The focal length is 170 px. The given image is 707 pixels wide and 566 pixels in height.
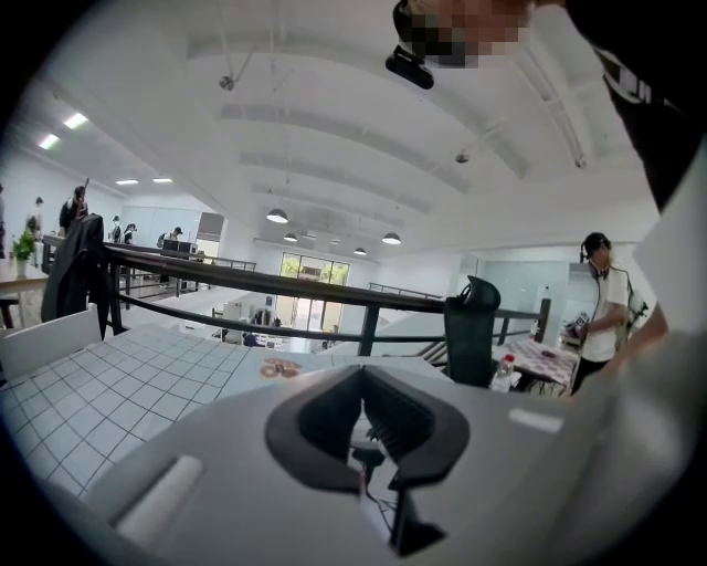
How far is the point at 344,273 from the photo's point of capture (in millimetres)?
6321

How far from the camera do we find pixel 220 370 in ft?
1.152

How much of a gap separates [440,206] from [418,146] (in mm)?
2143

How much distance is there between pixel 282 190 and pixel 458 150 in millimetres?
4587

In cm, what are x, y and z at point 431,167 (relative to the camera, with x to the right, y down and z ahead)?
(158.5, -244.7, 291.3)

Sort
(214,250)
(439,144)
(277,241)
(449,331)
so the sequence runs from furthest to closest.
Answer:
(277,241)
(214,250)
(439,144)
(449,331)

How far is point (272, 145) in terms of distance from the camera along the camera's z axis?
2711mm

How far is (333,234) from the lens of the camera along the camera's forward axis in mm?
6142

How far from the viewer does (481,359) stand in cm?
72.1

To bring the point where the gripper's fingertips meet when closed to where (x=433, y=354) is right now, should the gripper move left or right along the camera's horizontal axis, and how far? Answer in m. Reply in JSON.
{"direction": "right", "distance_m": 1.528}

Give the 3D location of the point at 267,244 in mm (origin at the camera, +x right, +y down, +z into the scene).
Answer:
(-3294, -1467, 5760)

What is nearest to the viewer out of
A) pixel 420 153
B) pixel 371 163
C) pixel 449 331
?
pixel 449 331

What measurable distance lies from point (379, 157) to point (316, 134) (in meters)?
1.332

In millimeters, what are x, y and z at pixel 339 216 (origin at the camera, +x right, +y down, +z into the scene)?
(-553, -2338, 5498)

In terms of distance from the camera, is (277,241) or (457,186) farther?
(277,241)

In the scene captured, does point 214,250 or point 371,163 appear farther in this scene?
point 214,250

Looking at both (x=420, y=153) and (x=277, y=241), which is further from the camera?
(x=277, y=241)

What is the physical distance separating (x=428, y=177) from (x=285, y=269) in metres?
5.387

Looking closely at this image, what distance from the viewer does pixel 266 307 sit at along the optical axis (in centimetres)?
588.6

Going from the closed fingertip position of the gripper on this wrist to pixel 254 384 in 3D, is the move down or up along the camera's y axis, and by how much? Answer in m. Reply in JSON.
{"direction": "down", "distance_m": 0.205}

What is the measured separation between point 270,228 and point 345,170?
3650mm

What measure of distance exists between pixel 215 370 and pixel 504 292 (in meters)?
5.902

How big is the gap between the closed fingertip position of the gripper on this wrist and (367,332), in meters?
0.695

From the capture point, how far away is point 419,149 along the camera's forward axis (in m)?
2.550

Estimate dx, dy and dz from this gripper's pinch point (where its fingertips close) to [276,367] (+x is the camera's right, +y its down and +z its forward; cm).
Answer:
(-25.0, 20.3, 34.3)

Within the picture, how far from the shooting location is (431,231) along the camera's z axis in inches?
188.14

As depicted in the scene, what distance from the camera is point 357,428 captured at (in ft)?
0.954
